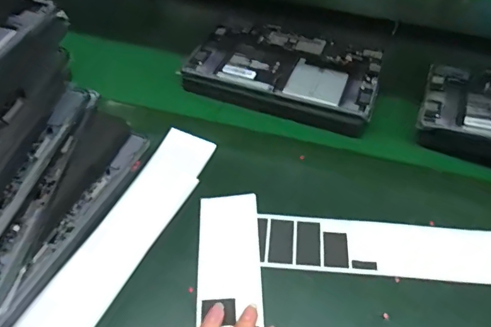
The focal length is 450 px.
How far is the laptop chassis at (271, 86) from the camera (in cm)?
61.8
